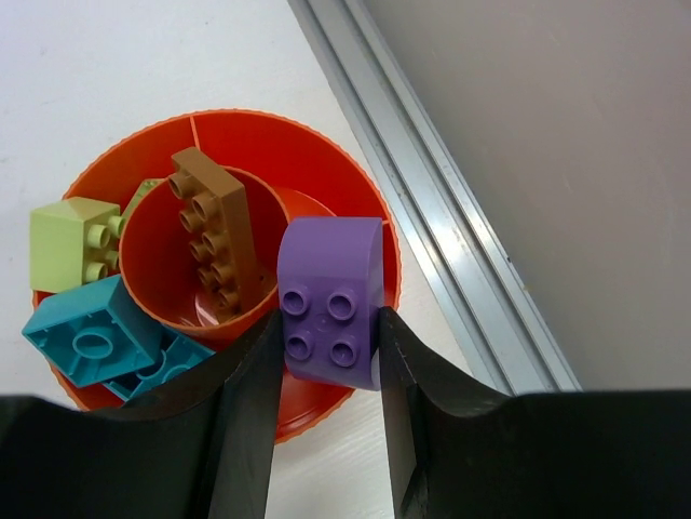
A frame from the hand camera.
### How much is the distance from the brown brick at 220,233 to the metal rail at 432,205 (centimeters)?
20 centimeters

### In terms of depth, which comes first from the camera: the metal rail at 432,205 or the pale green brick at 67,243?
the pale green brick

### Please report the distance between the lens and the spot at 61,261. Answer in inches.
6 inches

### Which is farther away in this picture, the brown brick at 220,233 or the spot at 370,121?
the spot at 370,121

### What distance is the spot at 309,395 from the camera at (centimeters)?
17 centimeters

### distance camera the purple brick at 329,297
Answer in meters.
0.13 meters

